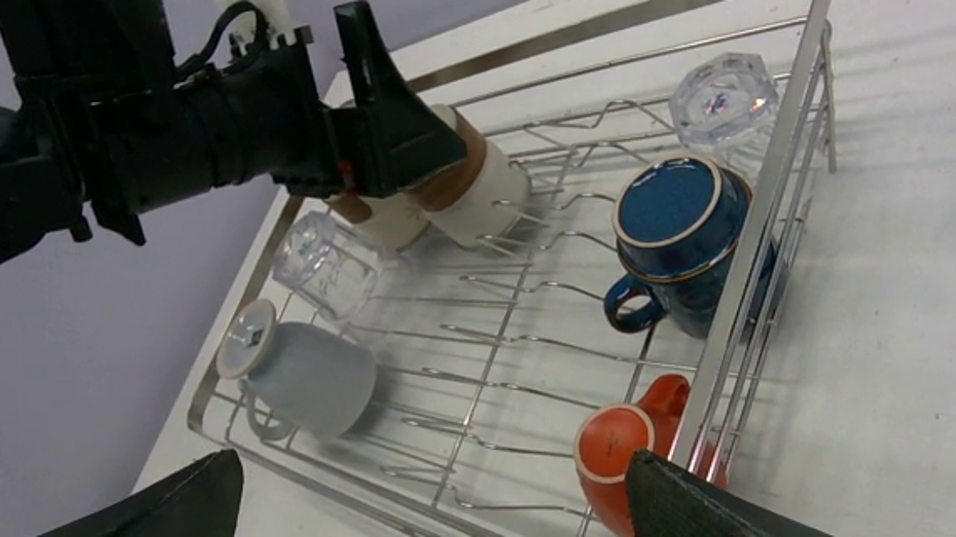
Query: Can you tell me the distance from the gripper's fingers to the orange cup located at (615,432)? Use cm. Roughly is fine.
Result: 17cm.
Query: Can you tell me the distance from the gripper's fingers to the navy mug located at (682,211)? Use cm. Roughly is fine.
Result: 19cm.
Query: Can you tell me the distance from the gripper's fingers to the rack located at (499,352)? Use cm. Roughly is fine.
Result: 33cm.
